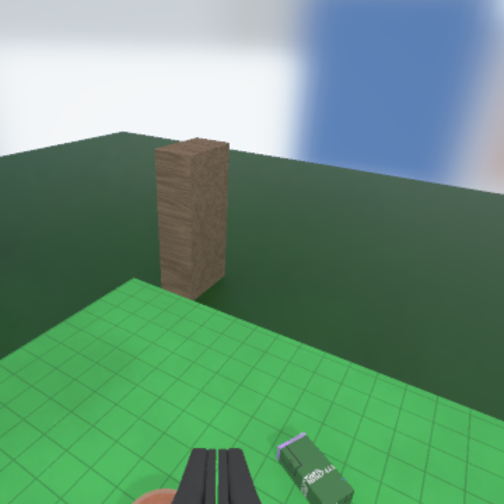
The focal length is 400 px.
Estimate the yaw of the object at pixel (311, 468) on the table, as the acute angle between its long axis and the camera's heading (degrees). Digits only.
36
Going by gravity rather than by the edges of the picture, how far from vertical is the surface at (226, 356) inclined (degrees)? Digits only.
90
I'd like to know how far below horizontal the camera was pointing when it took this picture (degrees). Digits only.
27
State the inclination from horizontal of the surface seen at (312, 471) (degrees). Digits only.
0
